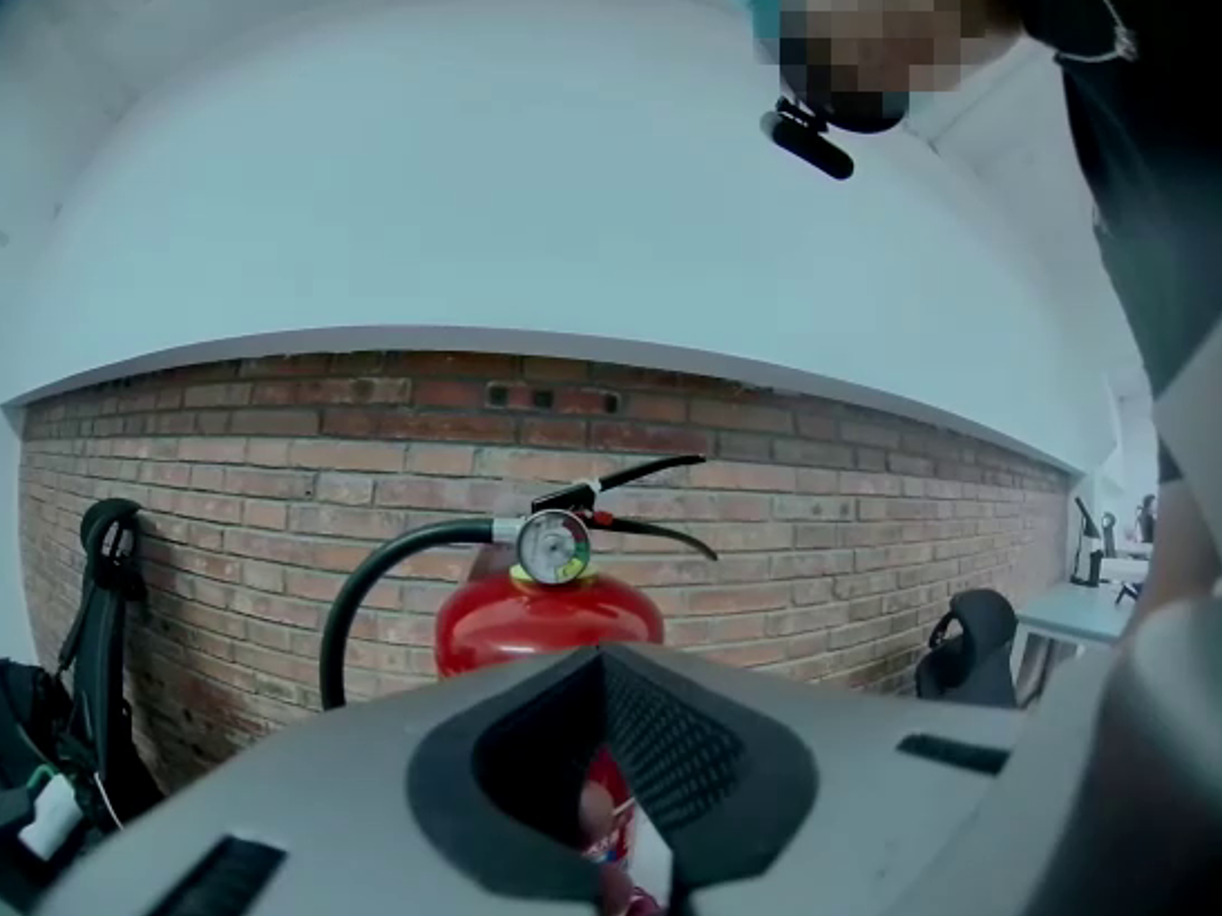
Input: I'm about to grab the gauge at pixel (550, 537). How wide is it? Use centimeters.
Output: 3.4 centimeters
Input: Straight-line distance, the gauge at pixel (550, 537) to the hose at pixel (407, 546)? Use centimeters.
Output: 7.8 centimeters
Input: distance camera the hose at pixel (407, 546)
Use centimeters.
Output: 16.5 centimeters
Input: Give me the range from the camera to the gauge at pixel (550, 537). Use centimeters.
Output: 16.5 centimeters
